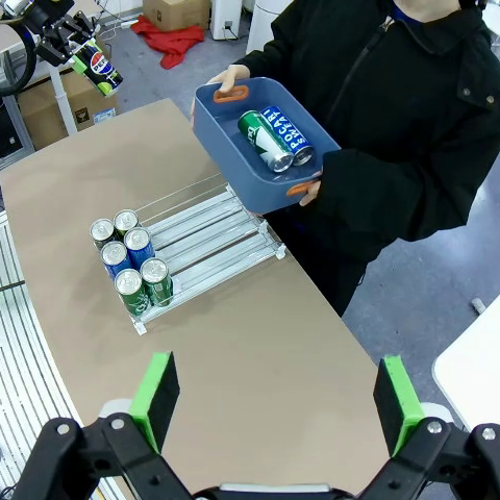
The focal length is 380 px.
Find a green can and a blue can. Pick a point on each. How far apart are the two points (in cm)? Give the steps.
Green can: at (158, 283), depth ≈ 67.7 cm
Blue can: at (115, 255), depth ≈ 67.3 cm
Offset across the image ≈ 10.2 cm
Depth offset = 67.7 - 67.3 = 0.4 cm
Total distance = sqrt(offset across the image^2 + depth offset^2) = sqrt(10.2^2 + 0.4^2) = 10.2 cm
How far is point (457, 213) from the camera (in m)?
0.644
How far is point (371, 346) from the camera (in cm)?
175.5
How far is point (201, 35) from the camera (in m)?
2.691
